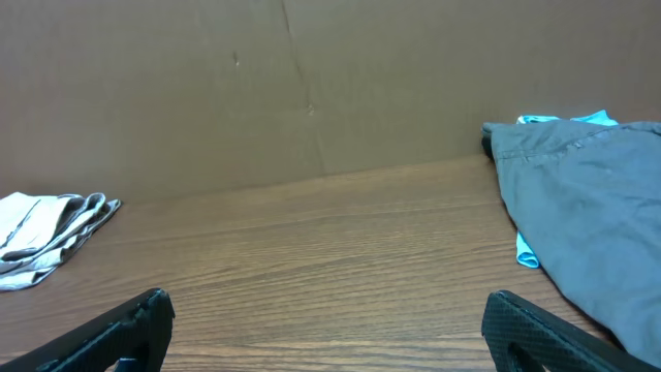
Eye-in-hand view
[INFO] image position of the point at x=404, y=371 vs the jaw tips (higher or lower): lower
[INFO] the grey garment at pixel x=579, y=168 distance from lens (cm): 39.8
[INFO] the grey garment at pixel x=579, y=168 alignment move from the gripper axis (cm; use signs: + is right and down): 30.1, 7.7
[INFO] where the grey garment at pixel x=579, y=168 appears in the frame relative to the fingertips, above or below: above
